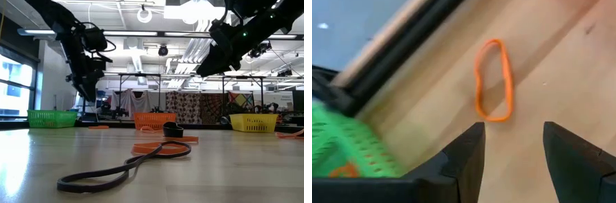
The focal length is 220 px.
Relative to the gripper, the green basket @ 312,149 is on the left.
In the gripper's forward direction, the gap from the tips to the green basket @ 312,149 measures 0.07 meters.
